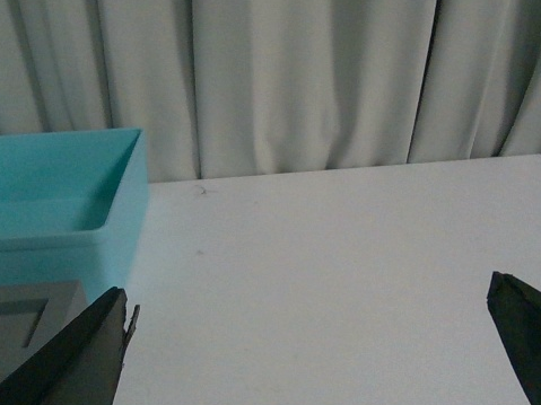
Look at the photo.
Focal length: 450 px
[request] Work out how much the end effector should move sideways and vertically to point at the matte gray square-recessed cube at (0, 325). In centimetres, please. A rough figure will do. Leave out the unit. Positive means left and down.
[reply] (+21, +20)
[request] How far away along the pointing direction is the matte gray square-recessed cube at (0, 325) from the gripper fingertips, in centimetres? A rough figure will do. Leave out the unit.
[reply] 18
